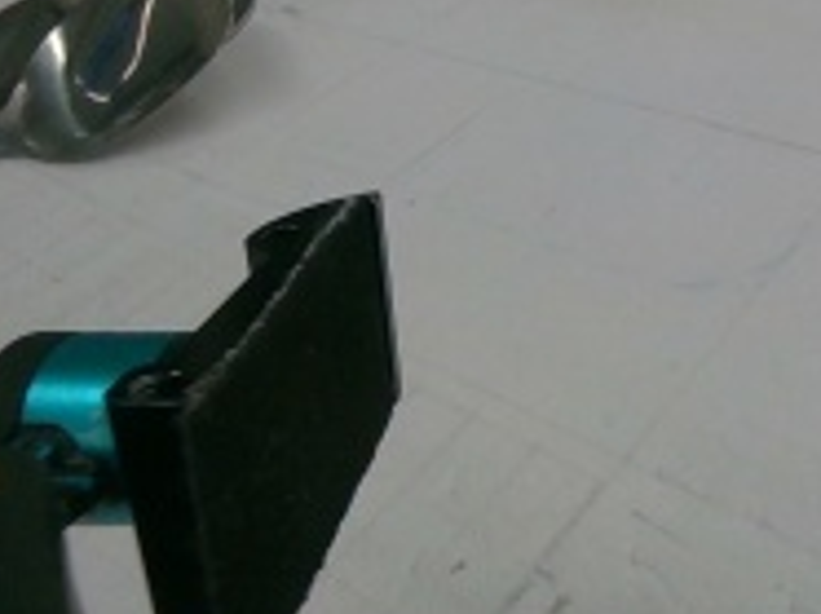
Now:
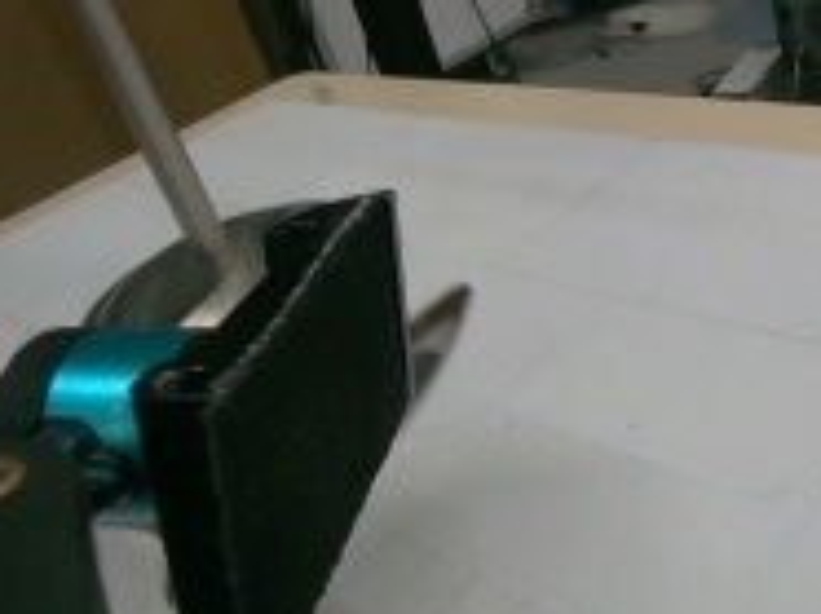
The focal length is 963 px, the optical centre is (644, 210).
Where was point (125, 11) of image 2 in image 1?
out of view
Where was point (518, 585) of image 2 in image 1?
[413, 368]
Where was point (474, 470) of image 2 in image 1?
hidden
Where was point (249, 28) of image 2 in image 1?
out of view
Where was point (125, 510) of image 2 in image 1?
on the gripper
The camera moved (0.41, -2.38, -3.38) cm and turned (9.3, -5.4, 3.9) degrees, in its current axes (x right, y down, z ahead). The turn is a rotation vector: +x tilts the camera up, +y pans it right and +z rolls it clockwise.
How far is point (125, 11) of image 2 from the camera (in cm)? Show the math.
Same point in image 1: out of view, so can't triangulate
Depth ≈ 191.2 cm
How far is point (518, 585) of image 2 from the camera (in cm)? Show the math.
Same point in image 1: (413, 368)
Lens distortion: small
With the camera's turn undone = (413, 368) rotated by (-9.3, 5.4, -3.9) degrees = (517, 543)
Disparity in y = 543 - 585 = -42 px
Pixels from centre = 543 - 210 = 333 px
Depth = (focal length · move down - pixels from centre · move ahead) / disparity = (963 · (-2.38) - 333 · (-3.38)) / (-42) = (-2291.94 - (-1125.54)) / (-42) = -1166.4 / (-42) = 27.8 cm
